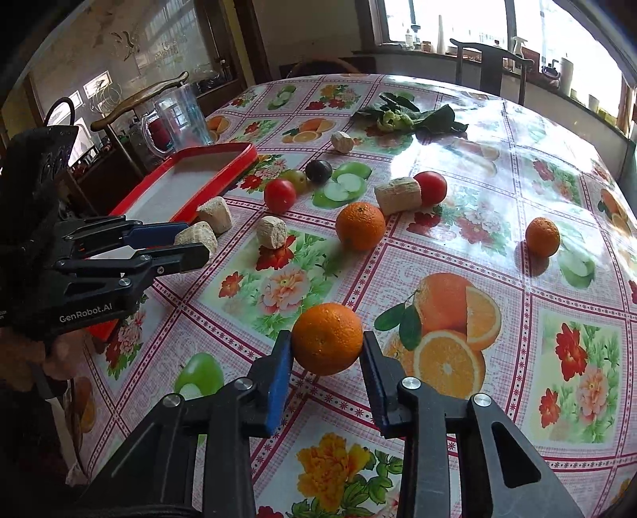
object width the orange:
3.2 cm
